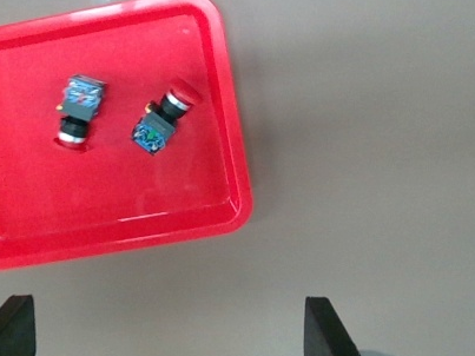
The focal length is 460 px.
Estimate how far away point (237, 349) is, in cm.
59.3
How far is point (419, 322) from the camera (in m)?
0.581
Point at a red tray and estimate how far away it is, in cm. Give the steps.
Position in the image: (30, 199)
Edges: (54, 17), (97, 253)
Size in pixels = √((97 − 54)² + (253 − 17)²) = 240 px
True size ≈ 26.1 cm
Distance from the camera = focal length × true size / size in pixels = 460 × 26.1 / 240 = 50.0 cm
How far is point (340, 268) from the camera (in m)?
0.558
